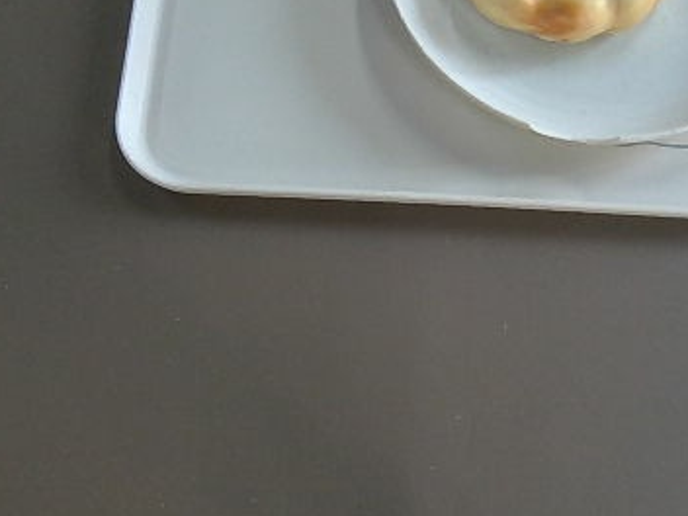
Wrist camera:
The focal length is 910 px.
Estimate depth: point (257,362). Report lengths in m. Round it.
It's about 0.39 m away.
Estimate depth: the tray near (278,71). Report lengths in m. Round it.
It's about 0.43 m away.
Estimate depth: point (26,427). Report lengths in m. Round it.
It's about 0.39 m away.
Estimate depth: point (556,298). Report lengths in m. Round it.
It's about 0.39 m away.
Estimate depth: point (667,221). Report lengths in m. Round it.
It's about 0.39 m away.
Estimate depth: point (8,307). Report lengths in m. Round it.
It's about 0.41 m away.
